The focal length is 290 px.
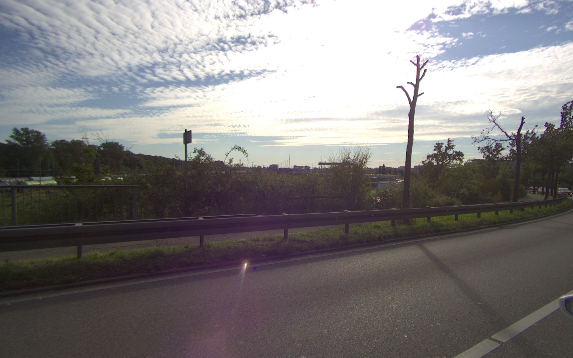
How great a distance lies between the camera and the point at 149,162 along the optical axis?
333 inches

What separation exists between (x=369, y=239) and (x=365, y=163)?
7.35 metres

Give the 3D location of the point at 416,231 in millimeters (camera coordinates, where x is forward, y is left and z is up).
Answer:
(8569, -3733, -1414)

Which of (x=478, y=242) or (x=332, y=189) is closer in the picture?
(x=478, y=242)

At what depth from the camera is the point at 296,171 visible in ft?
39.8

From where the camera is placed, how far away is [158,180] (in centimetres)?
860

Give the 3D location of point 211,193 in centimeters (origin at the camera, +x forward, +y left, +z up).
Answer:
(915, 241, -36)

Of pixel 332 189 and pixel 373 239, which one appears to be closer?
pixel 373 239

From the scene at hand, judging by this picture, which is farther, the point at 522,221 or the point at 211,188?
the point at 522,221

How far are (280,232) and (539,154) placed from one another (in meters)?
27.4

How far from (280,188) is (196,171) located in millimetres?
2839

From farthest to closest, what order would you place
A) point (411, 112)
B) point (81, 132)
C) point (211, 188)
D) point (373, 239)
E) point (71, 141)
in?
point (81, 132) → point (71, 141) → point (411, 112) → point (211, 188) → point (373, 239)

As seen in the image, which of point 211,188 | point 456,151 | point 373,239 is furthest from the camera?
point 456,151

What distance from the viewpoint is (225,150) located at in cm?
1087

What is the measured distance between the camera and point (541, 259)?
5998 mm

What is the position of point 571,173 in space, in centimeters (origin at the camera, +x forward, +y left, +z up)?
(7528, -7242, 190)

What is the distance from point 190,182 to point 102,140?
601cm

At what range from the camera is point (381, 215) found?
8330mm

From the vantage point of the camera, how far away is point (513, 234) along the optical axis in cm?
915

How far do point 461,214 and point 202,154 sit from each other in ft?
35.9

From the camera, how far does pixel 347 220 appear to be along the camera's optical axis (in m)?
7.59

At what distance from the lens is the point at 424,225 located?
362 inches

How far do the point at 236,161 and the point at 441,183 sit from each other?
18.3 metres
